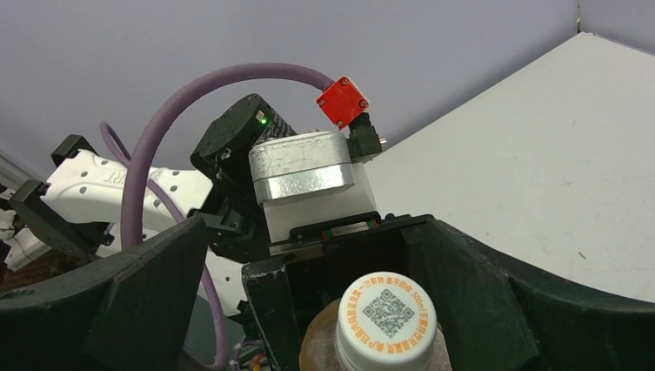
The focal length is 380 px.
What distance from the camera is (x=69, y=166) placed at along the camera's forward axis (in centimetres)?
38.2

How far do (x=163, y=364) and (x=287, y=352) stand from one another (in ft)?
0.288

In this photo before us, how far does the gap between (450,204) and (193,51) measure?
49.6cm

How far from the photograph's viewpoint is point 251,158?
157 millimetres

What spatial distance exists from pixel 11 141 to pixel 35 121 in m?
0.054

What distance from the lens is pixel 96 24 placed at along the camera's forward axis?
21.06 inches

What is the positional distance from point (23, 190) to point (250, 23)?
1.305ft

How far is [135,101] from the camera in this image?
61.6cm

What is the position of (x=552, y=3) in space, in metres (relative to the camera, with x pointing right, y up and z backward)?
(0.446, 0.361, -0.739)

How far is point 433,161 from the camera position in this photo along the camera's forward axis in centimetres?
73.3

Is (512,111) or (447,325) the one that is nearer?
(447,325)

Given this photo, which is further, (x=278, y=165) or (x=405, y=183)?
(x=405, y=183)

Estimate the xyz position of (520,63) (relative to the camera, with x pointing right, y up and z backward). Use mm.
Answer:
(413, 261, -803)

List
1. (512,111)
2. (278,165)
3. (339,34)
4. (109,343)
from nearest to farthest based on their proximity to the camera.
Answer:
(109,343), (278,165), (339,34), (512,111)

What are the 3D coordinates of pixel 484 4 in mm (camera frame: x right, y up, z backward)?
(295, 338, -700)

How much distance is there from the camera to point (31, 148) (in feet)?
1.997

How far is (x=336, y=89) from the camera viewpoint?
0.171 m

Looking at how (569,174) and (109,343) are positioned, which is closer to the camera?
(109,343)

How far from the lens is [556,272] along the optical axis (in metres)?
0.509

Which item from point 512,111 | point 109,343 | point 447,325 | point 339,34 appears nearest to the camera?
point 109,343

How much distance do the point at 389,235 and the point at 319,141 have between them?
0.069m

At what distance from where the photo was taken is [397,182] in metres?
0.739

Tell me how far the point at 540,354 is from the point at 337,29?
2.136ft
